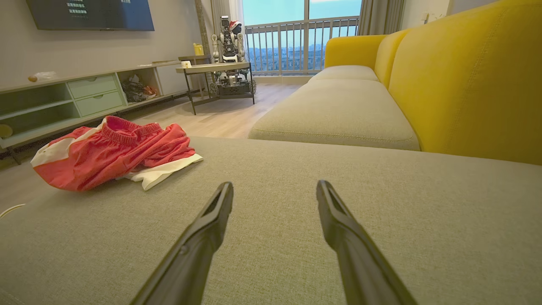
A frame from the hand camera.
Which is closer: the garment seen at 114,153, point 287,244?
=> Point 287,244
Which is closer: point 366,212, point 84,177?
=> Point 366,212
Which is closer: point 404,182, point 100,44?
=> Point 404,182
Which is closer: point 267,45, point 142,197?
=> Point 142,197
Estimate, in the real 3D scene, the distance from the garment seen at 114,153 to point 100,44. (Unit: millimetres) A rough figure will do.
=> 2625 millimeters
